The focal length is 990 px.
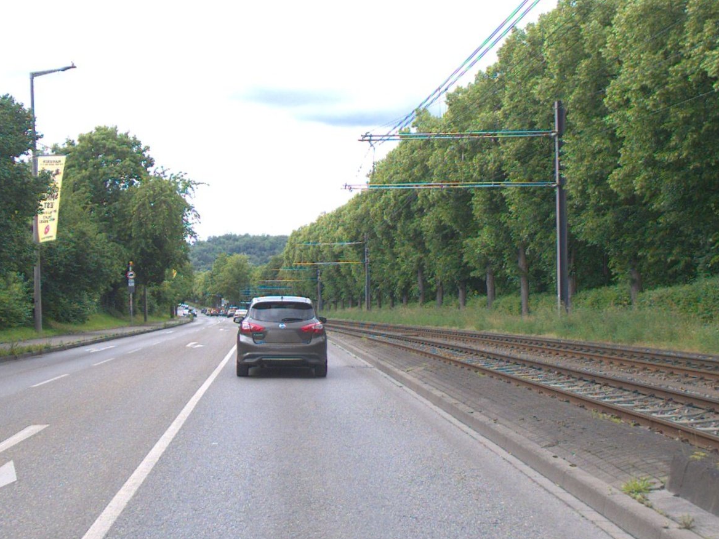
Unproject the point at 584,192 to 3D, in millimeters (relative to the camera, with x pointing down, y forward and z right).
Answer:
(-2834, 38842, 8659)

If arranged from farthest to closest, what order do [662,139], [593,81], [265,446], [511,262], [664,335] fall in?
[511,262]
[593,81]
[662,139]
[664,335]
[265,446]

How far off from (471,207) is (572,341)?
3211 cm

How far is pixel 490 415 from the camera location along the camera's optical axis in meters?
11.7

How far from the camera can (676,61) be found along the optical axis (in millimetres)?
29464

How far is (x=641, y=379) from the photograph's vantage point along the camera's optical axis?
17.7 meters

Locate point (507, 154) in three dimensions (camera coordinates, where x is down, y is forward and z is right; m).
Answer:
(-5.00, 45.96, 6.77)

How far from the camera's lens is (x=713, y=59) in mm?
24439

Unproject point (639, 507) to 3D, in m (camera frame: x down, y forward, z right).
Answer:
(1.52, 6.71, 1.87)

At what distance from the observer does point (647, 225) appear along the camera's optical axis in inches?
1434

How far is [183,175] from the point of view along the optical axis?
255 feet

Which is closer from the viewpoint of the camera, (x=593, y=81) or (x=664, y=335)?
(x=664, y=335)

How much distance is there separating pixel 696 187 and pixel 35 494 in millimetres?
26734

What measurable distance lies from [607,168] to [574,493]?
100 feet

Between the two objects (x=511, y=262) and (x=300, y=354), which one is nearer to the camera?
(x=300, y=354)

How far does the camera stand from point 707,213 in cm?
3386

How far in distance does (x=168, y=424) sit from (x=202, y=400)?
8.68 ft

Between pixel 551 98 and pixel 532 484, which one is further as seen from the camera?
pixel 551 98

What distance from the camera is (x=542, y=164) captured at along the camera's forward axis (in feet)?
148

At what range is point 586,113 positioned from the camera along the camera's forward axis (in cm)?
3692

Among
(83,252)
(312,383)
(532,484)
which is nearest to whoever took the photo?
(532,484)

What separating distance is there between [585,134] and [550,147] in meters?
6.48

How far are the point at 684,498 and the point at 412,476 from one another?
2.46 m
